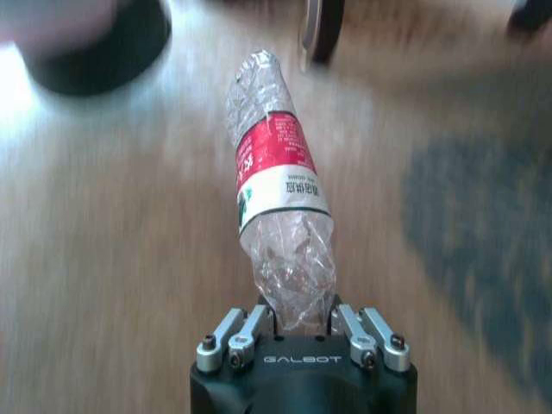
I want to know how far pixel 517,340 is from the camera. Answer in millimeters.
296mm
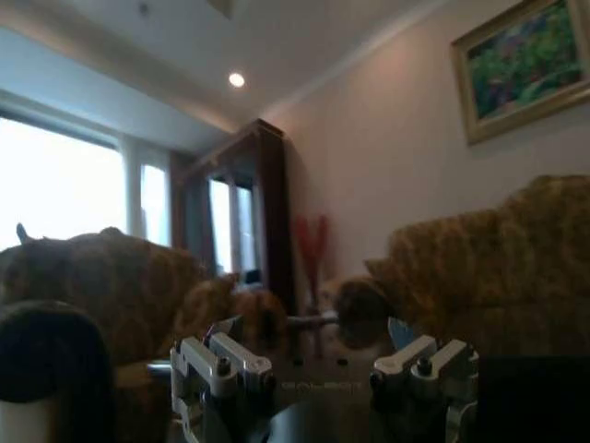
I want to know how far pixel 472,121 is from the camera. Answer in millimeters.
2278mm
